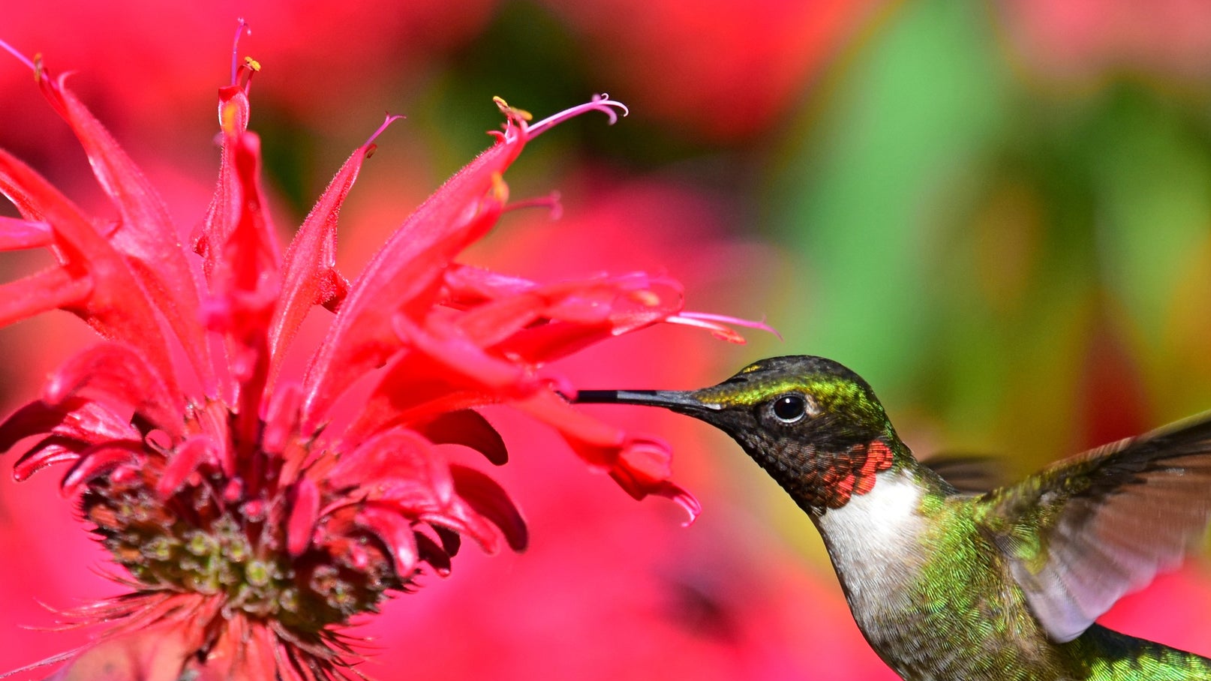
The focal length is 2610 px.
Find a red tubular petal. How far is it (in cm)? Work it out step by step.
Position in the image: (136, 222)
Endpoints: (63, 76), (206, 373)
Span in the image = sqrt((206 - 63)^2 + (373 - 76)^2) = 330 px
Actual span ≈ 3.1 cm
Depth = focal length * actual span / span in the image = 2610 * 3.1 / 330 = 24.5 cm
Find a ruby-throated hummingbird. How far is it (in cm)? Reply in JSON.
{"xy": [1014, 544], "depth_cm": 29.1}
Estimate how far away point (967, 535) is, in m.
0.290
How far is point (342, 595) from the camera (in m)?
0.240
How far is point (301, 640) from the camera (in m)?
0.239
